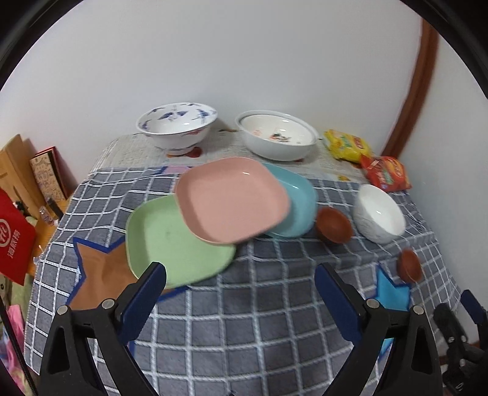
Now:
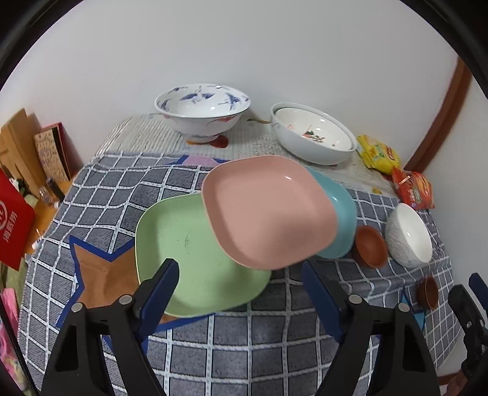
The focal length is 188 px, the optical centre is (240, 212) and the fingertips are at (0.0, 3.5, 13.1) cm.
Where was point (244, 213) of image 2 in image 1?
[210, 205]
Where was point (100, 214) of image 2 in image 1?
[97, 219]
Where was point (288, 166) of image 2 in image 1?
[246, 164]
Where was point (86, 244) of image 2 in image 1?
[87, 242]
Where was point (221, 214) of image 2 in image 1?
[192, 208]
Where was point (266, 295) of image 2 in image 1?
[232, 269]
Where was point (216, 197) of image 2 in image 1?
[187, 196]
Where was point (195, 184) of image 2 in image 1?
[173, 188]
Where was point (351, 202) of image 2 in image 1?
[311, 189]
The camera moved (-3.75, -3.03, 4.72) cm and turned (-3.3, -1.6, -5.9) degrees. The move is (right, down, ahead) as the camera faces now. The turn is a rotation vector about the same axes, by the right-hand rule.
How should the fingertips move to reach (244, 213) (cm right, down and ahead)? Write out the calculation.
Match in image 1: (210, 205)
Lens distortion: small
Without the rotation = (210, 205) rotated by (3.3, 1.6, 5.9) degrees = (217, 191)
Shift in x = 217 − 244 = -27 px
Pixels from centre = 217 − 240 = -23 px
Depth = (focal length × move right − pixels from centre × move ahead) / shift = (188 × (-3.75) − (-23) × 4.72) / (-27) = (-705 − (-108.56)) / (-27) = -596.44 / (-27) = 22.1 cm
Right of the camera = (x − centre x) × depth / focal length = (244 − 240) × 22.1 / 188 = 0.5 cm
Down from the camera = (y − centre y) × depth / focal length = (213 − 212) × 22.1 / 188 = 0.1 cm
Offset = (right, down, depth) − fingertips = (0.5, 0.1, 22.1) − (0.0, 3.5, 13.1) = (0.5, -3.4, 9.0) cm
Between the fingers? no
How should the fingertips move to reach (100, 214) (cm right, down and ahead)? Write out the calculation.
Match in image 1: (97, 219)
Lens distortion: too large to triangulate
Depth by eye ≈ 20.8 cm
Right of the camera ≈ -19.5 cm
Down from the camera ≈ 0.4 cm
Offset = (right, down, depth) − fingertips = (-19.5, 0.4, 20.8) − (0.0, 3.5, 13.1) = (-19.5, -3.1, 7.7) cm
Between the fingers? no
